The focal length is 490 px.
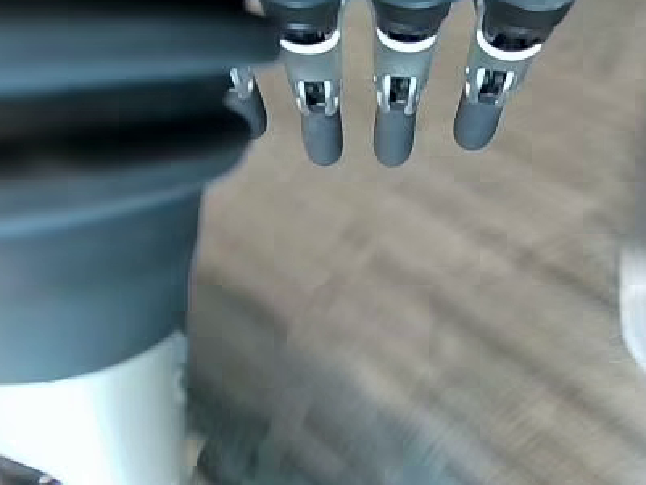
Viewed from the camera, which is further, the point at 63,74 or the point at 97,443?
the point at 97,443

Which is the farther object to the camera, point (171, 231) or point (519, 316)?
point (519, 316)

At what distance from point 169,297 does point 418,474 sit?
641 mm

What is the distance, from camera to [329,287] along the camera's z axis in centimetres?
68.1

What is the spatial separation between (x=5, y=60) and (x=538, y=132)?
0.557m

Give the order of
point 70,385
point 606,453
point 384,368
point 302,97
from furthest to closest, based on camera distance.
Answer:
1. point 384,368
2. point 606,453
3. point 302,97
4. point 70,385

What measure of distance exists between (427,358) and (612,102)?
35.5 cm

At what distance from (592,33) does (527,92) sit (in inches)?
3.17

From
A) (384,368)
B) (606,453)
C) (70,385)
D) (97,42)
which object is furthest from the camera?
(384,368)

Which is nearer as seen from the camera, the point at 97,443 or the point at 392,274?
the point at 97,443

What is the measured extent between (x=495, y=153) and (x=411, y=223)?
0.130 m

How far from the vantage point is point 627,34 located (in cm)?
47.3

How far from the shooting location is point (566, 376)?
51.3cm

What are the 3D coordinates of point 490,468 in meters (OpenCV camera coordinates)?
(0.206, 0.277, 0.562)

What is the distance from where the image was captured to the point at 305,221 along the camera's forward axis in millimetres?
697

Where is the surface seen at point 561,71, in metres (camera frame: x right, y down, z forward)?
(0.254, -0.182, 0.508)

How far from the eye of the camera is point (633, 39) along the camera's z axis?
0.470 m

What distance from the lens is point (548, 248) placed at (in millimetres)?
520

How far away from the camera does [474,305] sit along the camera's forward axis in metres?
0.568

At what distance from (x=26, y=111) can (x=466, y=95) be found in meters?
0.129

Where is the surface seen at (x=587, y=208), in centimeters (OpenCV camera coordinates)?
(28.2, -3.7, 49.7)

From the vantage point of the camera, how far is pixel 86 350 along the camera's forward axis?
2.51 inches

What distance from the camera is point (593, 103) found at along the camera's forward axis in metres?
0.492
